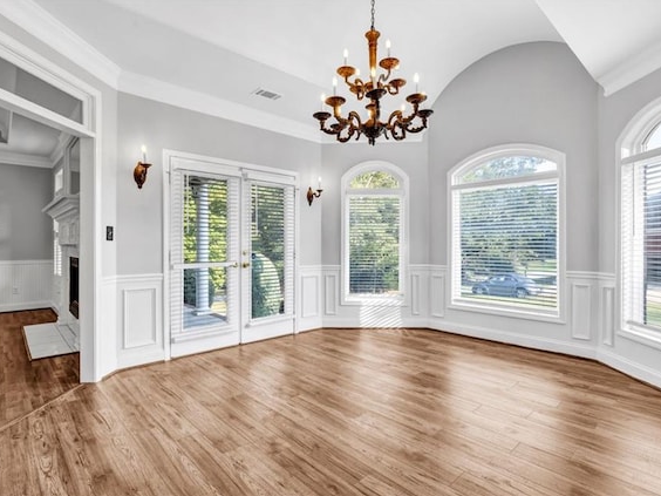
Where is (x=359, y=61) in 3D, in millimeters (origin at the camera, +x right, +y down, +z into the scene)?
(318, -2063, 4109)

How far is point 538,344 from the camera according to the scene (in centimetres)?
450

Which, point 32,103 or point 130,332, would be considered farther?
point 130,332

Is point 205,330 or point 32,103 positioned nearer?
point 32,103

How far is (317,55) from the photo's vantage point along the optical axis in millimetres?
3909

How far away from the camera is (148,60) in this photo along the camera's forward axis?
3579 mm

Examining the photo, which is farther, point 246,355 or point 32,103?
point 246,355

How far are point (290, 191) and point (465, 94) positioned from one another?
2.76 meters

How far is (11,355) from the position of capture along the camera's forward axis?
427 cm

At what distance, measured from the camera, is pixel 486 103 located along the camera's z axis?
4.87 metres

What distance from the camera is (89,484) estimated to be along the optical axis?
6.54ft

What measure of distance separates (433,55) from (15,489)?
5188mm

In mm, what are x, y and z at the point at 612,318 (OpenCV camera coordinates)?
(2938, 733, 3865)

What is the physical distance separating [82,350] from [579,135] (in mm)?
5599

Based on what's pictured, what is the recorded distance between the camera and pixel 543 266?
4543 millimetres

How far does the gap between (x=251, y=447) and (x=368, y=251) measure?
3.72 meters

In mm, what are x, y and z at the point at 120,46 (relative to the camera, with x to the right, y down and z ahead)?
(-1883, -1805, 3329)

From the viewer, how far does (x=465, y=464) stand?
2134 millimetres

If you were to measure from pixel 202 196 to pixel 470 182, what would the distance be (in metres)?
3.54

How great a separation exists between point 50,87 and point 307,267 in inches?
139

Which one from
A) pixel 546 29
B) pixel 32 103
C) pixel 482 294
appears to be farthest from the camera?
pixel 482 294

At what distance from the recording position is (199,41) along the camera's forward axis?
3.39m

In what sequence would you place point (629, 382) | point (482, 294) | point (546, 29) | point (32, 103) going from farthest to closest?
point (482, 294) > point (546, 29) > point (629, 382) > point (32, 103)
